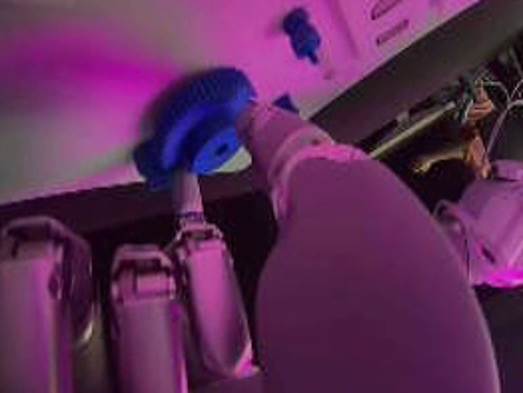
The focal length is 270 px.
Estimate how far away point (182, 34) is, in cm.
9.2
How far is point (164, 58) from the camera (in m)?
0.10
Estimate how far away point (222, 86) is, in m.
0.12
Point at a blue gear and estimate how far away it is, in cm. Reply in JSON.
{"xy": [196, 130], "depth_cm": 13.0}
